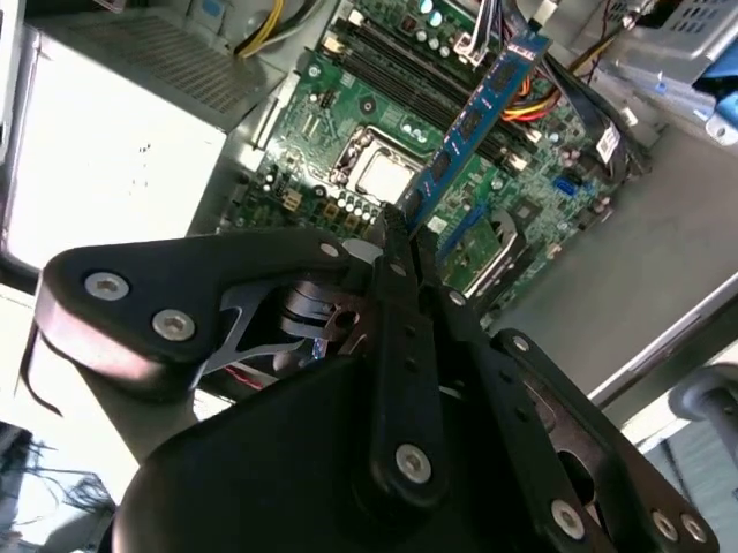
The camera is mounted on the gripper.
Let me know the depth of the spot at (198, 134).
193 mm

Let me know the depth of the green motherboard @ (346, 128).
329 mm

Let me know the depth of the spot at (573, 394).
107 mm

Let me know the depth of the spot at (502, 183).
347 mm

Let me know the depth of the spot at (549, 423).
104 mm

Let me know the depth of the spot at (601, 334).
299 mm

